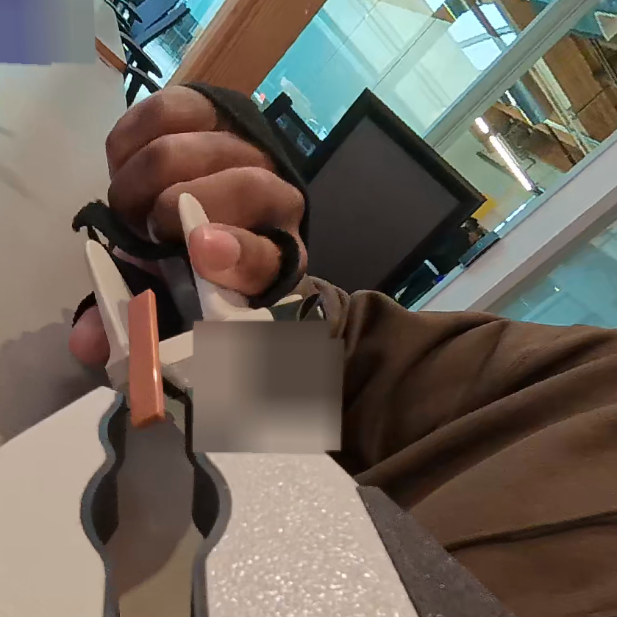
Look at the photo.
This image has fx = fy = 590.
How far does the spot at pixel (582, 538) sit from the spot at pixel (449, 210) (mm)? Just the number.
730
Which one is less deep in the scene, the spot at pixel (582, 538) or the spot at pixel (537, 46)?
spot at pixel (582, 538)
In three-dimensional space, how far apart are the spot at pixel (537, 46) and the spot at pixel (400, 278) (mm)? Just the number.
2539
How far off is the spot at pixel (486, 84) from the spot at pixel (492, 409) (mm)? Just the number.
3071
